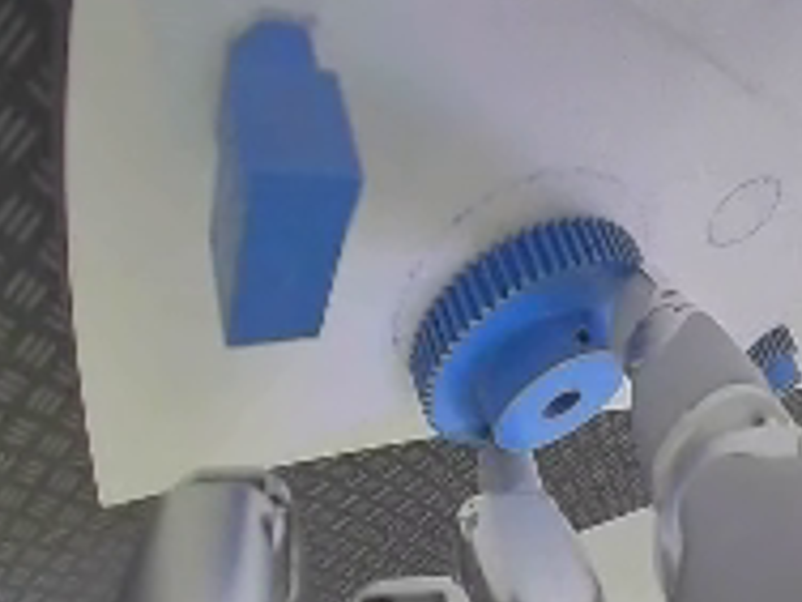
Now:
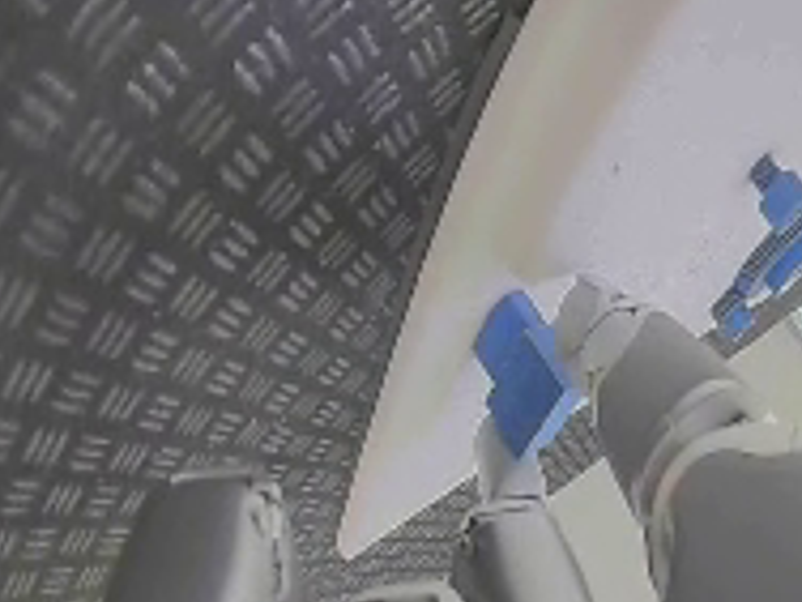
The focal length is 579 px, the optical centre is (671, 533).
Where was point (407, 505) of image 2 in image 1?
[213, 457]
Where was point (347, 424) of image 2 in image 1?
[36, 235]
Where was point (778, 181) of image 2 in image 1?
out of view
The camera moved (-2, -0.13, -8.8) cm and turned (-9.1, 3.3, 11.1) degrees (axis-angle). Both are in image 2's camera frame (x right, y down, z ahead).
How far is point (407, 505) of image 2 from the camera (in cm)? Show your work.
In image 1: (213, 457)
Lens distortion: too large to triangulate
Depth by eye ≈ 18.5 cm
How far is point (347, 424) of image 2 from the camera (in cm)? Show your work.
In image 1: (36, 235)
Lens distortion: too large to triangulate
Depth by eye ≈ 12.6 cm
